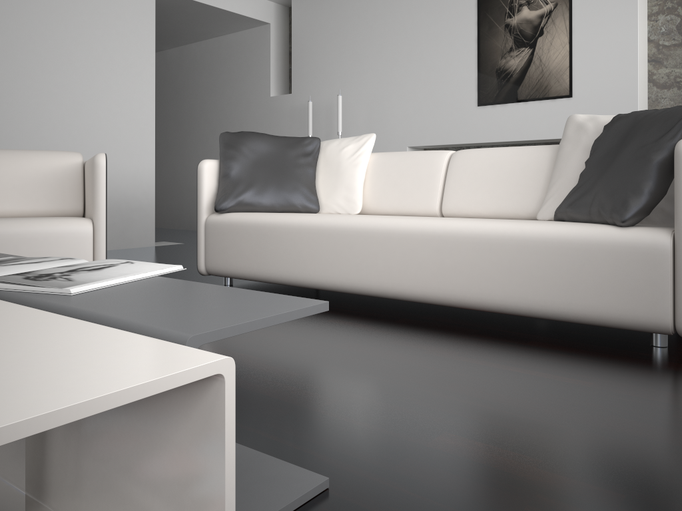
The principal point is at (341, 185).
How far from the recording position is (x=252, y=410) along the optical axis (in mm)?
1334

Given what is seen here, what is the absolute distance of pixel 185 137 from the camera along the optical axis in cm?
717

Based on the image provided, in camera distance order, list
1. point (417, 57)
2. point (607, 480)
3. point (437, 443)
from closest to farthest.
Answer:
1. point (607, 480)
2. point (437, 443)
3. point (417, 57)

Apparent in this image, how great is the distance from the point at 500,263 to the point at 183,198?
569 centimetres

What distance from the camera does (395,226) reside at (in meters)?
2.34

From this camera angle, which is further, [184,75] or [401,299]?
[184,75]

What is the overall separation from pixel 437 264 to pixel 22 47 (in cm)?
364

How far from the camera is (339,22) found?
18.5ft

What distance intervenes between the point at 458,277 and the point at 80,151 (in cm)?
355

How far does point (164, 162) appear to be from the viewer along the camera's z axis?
7.44 m

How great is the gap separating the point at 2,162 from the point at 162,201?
467cm

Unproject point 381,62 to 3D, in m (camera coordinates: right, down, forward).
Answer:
(0.37, -1.12, 5.34)

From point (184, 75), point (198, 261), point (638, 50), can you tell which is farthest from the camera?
point (184, 75)

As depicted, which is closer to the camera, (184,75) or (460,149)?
(460,149)

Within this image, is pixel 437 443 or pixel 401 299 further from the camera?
pixel 401 299

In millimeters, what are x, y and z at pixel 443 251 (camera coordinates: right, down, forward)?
(387, 251, 2204)

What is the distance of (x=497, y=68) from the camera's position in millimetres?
4630

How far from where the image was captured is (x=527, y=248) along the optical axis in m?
2.02

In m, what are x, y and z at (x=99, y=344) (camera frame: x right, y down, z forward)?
(-0.30, 0.20, 0.72)

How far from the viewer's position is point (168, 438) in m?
0.72

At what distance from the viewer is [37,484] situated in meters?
0.92

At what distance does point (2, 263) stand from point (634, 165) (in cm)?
189

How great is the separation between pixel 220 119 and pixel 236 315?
19.9ft
